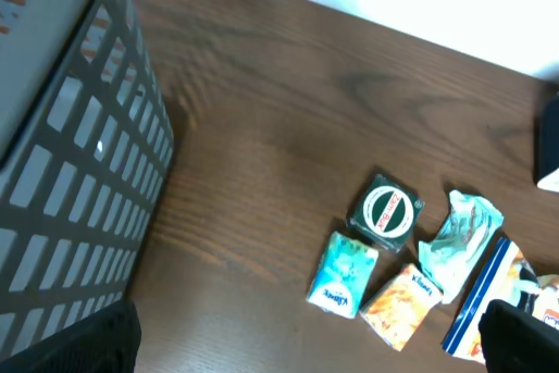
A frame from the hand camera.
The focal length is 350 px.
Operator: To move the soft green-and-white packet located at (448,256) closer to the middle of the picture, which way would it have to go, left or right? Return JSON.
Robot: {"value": "left"}
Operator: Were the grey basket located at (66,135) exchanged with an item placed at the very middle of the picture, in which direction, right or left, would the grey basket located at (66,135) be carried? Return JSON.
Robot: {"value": "right"}
